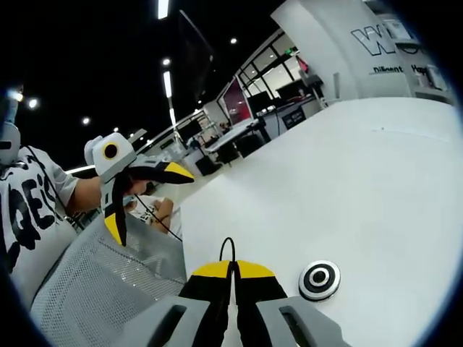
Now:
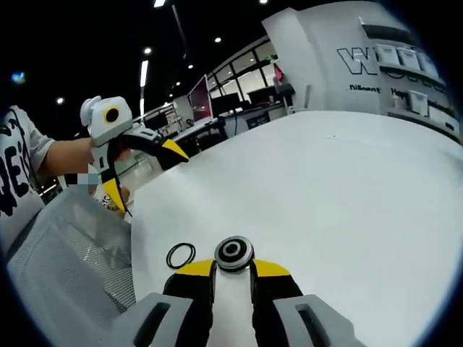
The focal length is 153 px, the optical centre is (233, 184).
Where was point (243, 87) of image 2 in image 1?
[270, 85]
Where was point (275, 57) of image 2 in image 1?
[295, 49]
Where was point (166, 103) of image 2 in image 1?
[196, 110]
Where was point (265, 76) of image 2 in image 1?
[289, 71]
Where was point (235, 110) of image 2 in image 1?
[267, 108]
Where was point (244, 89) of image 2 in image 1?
[271, 86]
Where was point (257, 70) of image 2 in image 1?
[280, 65]
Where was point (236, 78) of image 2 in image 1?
[261, 76]
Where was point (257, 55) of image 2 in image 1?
[276, 50]
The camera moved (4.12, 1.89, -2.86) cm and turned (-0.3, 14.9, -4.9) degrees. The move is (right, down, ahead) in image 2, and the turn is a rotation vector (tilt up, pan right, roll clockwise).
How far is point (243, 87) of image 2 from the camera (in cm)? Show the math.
In image 1: (270, 85)
Lens distortion: too large to triangulate
Depth: about 339.1 cm
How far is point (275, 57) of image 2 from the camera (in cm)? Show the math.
In image 1: (295, 49)
Lens distortion: too large to triangulate
Depth: about 226.8 cm
